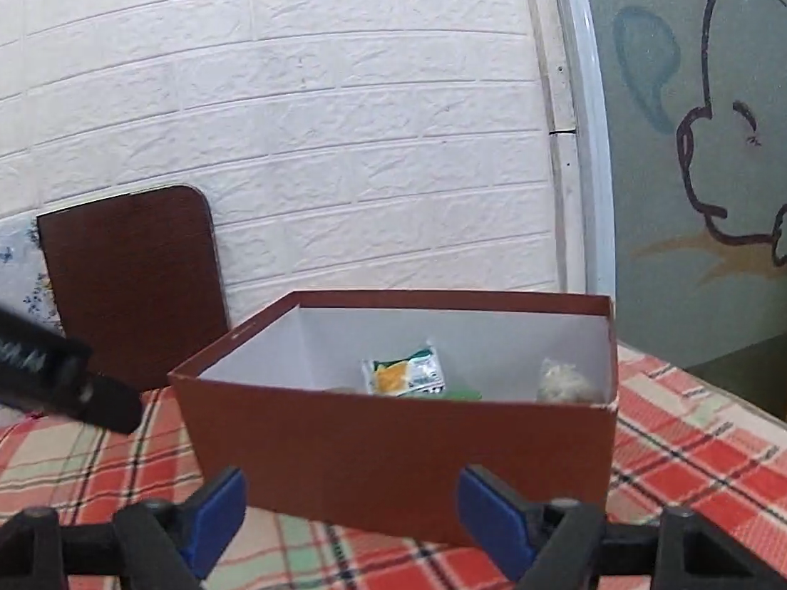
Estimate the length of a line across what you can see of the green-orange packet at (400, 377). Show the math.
Physical size ≈ 6.0 cm
Endpoints: (370, 384), (440, 368)
Size in the image = √((440 − 370)² + (384 − 368)²) = 72 px
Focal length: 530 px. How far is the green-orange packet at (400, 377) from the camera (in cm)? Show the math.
Distance from the camera = focal length × physical size ÷ size in the image = 530 × 6.0 ÷ 72 = 44.2 cm
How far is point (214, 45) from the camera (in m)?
0.543
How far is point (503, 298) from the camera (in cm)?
41.2
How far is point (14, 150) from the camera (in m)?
0.511
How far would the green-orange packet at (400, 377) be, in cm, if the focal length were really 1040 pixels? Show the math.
Distance from the camera = focal length × physical size ÷ size in the image = 1040 × 6.0 ÷ 72 = 86.7 cm
